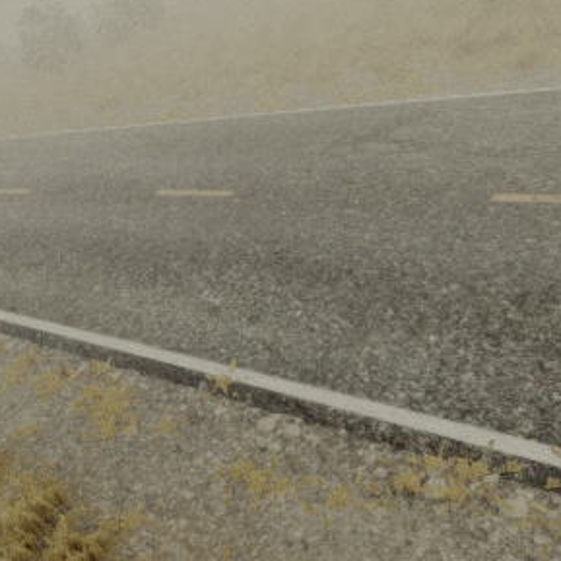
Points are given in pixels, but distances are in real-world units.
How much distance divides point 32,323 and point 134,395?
2722 millimetres

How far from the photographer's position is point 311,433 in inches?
238

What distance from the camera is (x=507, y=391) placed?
18.8 feet

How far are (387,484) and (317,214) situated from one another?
454 centimetres

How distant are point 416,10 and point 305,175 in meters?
9.56

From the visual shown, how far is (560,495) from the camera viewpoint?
16.4ft

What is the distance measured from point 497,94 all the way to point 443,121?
121cm

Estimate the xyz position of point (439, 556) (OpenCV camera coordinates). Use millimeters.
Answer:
(1152, 2071, 4820)

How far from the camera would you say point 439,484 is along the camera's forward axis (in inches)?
209

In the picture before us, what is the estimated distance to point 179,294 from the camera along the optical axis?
837cm

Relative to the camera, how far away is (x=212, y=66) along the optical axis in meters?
18.5

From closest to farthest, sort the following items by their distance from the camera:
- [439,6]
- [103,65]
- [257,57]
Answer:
[439,6] → [257,57] → [103,65]

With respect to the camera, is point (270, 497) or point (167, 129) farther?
point (167, 129)

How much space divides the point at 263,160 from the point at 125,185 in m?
2.91

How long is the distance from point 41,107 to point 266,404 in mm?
18956

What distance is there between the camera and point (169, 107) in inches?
650

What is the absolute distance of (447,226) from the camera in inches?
314

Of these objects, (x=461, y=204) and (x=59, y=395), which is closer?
(x=59, y=395)

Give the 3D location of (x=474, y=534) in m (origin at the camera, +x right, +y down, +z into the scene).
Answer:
(1.42, 1.93, 4.91)

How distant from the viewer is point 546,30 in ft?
42.5

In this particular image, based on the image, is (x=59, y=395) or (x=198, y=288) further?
(x=198, y=288)

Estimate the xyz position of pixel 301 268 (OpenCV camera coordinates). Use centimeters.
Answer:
(22, -14, 806)

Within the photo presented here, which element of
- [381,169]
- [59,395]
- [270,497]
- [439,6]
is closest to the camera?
[270,497]
